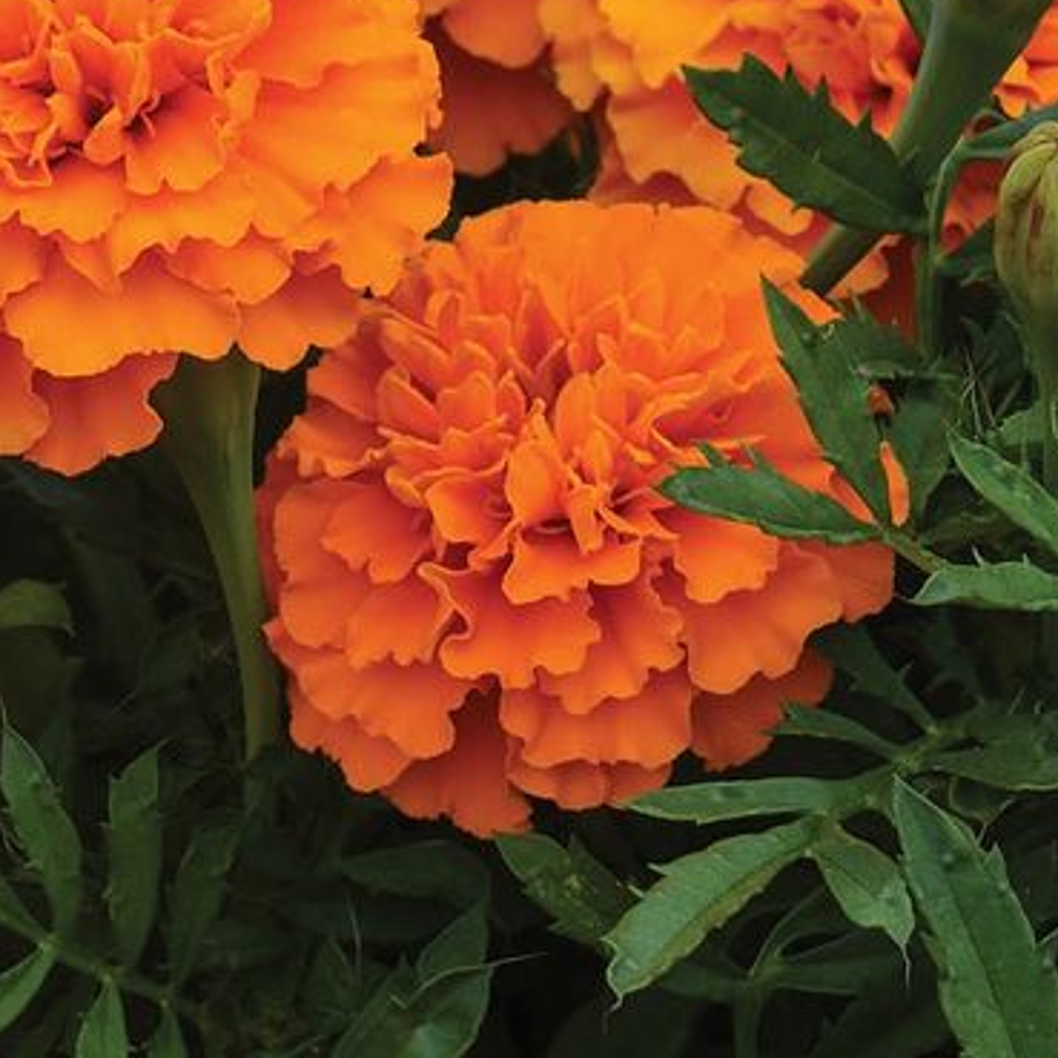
The green stem located at (227,514) lies at roughly 35.3 centimetres from the camera.
In the real scene, the green stem located at (227,514) and the spot at pixel (706,190) are separated by 4.6 centimetres, point to point.
The distance from the spot at pixel (620,666) to the spot at pixel (70,38) is 6.0 centimetres.
Measured from the camera, the spot at pixel (706,190) is 36.5 centimetres away.
The spot at pixel (620,666) has a depth from the camera of 34.2 centimetres.
